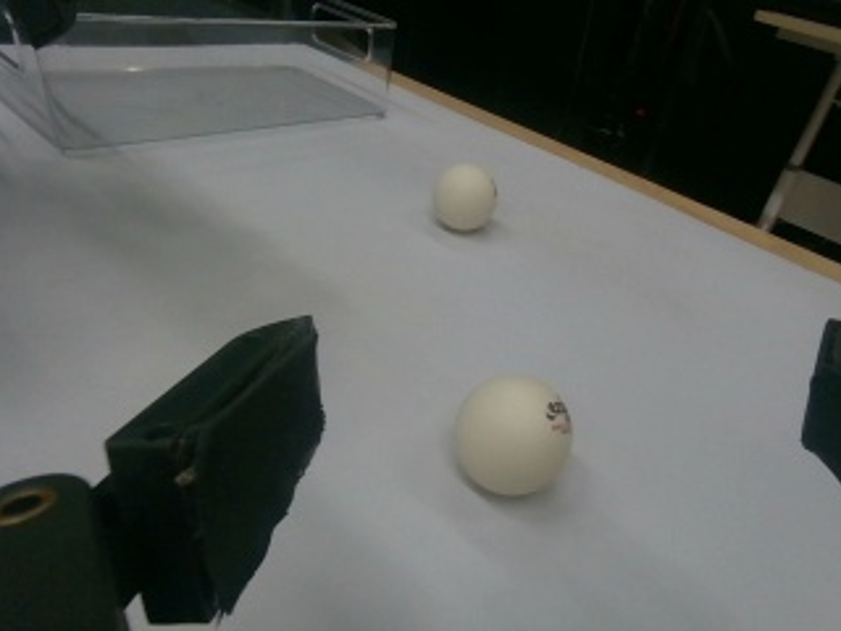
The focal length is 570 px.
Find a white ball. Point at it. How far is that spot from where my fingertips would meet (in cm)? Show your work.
Where the fingertips would meet: pixel (548, 348), depth ≈ 11.2 cm
White ball: pixel (513, 416), depth ≈ 17.8 cm
Ahead = object depth - fingertip depth = 17.8 - 11.2 = 6.6 cm
Right of the fingertips ≈ -0.6 cm
Down from the fingertips ≈ 2.5 cm
Straight-line distance = √(ahead² + right² + down²) = √(6.6² + (-0.6)² + 2.5²) = 7.1 cm
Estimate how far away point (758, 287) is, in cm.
37.1
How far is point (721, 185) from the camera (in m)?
1.623
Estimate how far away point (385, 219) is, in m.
0.347
